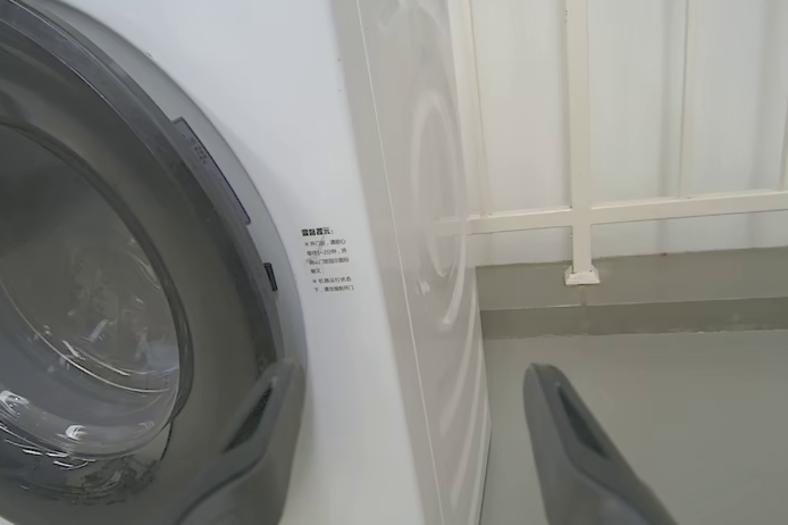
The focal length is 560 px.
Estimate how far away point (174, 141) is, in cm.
32.1
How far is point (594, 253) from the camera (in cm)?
124.2
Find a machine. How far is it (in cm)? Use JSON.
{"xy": [72, 92], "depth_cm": 31.7}
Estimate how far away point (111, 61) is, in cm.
31.3
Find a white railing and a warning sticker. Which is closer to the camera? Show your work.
White railing: pixel (495, 221), depth ≈ 110.6 cm
Warning sticker: pixel (324, 246), depth ≈ 36.6 cm
Depths: 36.6 < 110.6
Answer: warning sticker
